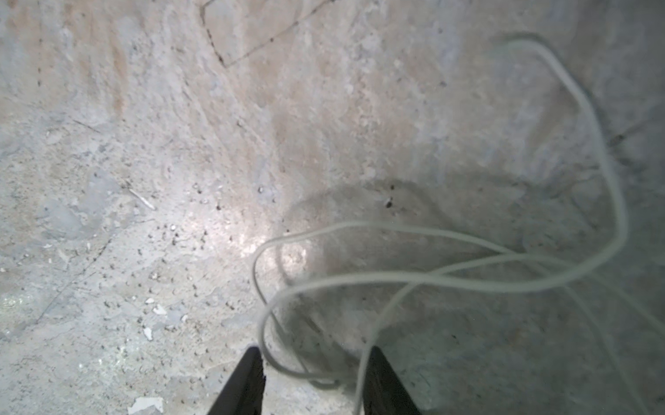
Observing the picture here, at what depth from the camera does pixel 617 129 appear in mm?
76

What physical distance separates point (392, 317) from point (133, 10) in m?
0.126

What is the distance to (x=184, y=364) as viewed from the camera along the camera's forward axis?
11.8 cm

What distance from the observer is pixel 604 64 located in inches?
2.89

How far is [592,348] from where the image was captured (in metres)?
0.089

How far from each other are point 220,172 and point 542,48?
9.5 cm

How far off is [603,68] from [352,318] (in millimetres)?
91

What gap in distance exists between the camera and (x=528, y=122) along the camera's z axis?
7.9 centimetres

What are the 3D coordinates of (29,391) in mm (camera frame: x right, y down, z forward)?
(-154, 87, 141)

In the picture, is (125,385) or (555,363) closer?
(555,363)

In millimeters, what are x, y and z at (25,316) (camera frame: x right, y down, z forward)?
(-146, 48, 130)

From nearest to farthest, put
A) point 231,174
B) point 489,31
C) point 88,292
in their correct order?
point 489,31 < point 231,174 < point 88,292

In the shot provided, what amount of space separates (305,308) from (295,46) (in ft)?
0.258

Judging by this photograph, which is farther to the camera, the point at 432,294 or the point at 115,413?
the point at 115,413

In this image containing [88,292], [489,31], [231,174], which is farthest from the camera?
[88,292]

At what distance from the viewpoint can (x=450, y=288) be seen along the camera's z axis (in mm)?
92

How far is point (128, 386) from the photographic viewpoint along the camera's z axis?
127mm

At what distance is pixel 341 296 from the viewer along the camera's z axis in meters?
0.099

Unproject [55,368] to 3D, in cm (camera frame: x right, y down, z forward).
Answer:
(-13.3, 7.2, 13.4)

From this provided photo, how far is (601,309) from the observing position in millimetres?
86

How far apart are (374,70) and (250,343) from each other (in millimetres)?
98

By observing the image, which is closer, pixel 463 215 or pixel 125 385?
pixel 463 215

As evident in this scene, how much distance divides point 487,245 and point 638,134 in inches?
1.64
